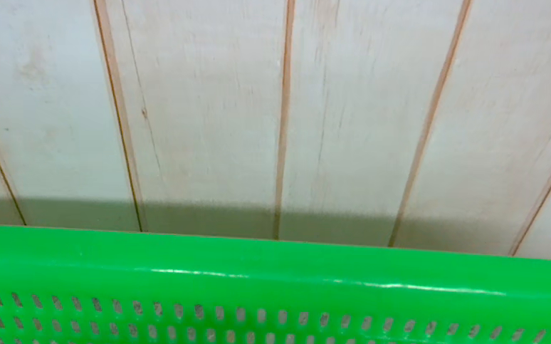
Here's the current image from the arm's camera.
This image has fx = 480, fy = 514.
What is the distance between the camera and the surface at (438, 26)? Round it.
21 cm
Out of the green basket at (245, 266) and the surface at (334, 45), which is closer in?
The green basket at (245, 266)
how far apart the green basket at (245, 266) and the surface at (511, 73)
Round it.
15 cm
How much extra distance from the camera does the surface at (511, 73) have compared with the surface at (478, 316)? Round it.
7 cm
What's the distance from my viewpoint to the surface at (317, 132)? Round it.
23 cm
